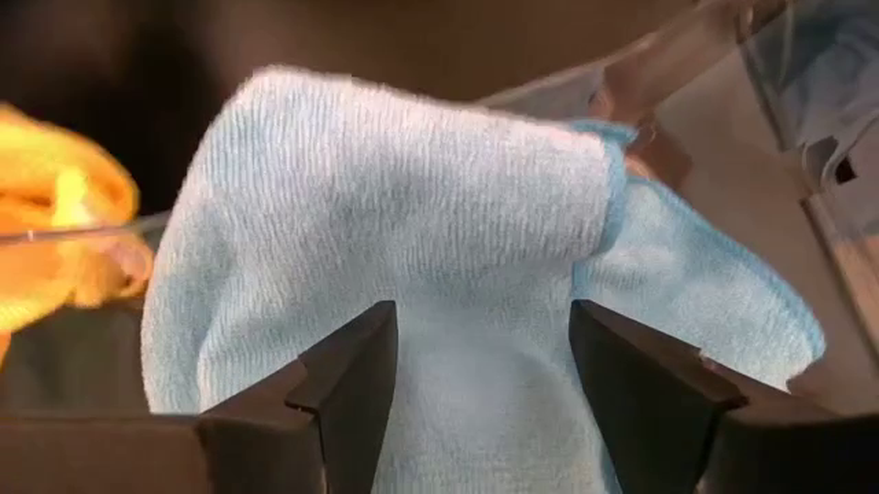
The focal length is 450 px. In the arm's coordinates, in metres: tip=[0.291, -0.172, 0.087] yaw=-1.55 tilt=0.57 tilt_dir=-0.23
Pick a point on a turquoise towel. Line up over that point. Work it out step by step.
Turquoise towel: at (411, 235)
Spot straight below the gripper: (484, 328)
Gap right in the image ≈ -0.019 m
Gap up in the image ≈ 0.020 m
Image right, in the arm's axes = (cos(yaw), sin(yaw)) = (cos(-1.55), sin(-1.55)) = (0.021, -1.000)
Image up, in the arm's axes = (-sin(yaw), cos(yaw)) = (1.000, 0.021)
Move = gap right × image right + gap up × image up = -0.019 × (0.021, -1.000) + 0.020 × (1.000, 0.021) = (0.020, 0.019) m
New position = tip + move = (0.291, -0.172) + (0.020, 0.019) = (0.311, -0.153) m
Length of the move = √(0.020² + 0.019²) = 0.028 m
Lined up before the move (within 0.02 m)? 0.028 ≥ 0.02, so no
